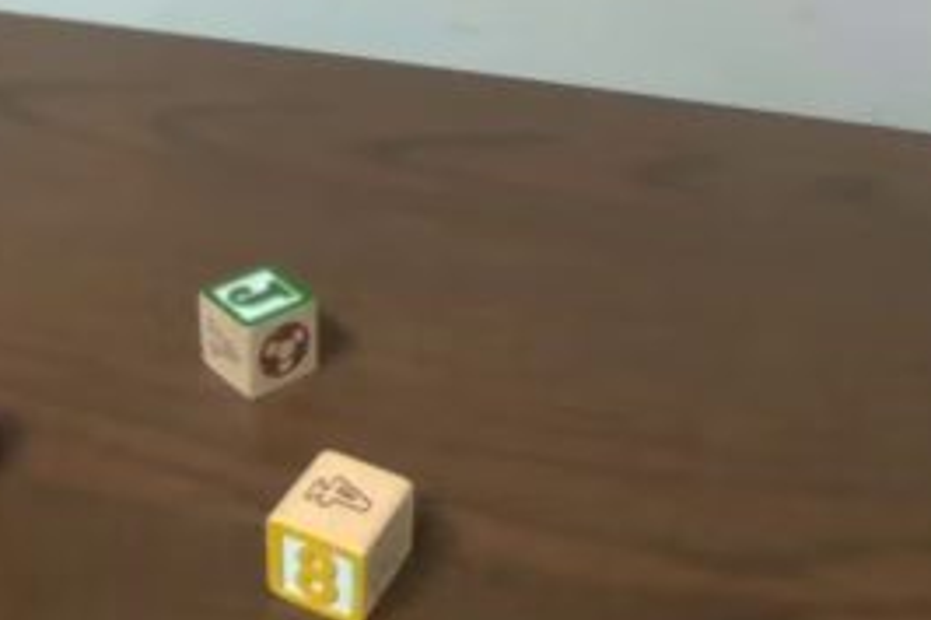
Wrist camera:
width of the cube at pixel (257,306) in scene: 4.4 cm
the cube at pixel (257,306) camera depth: 38.2 cm
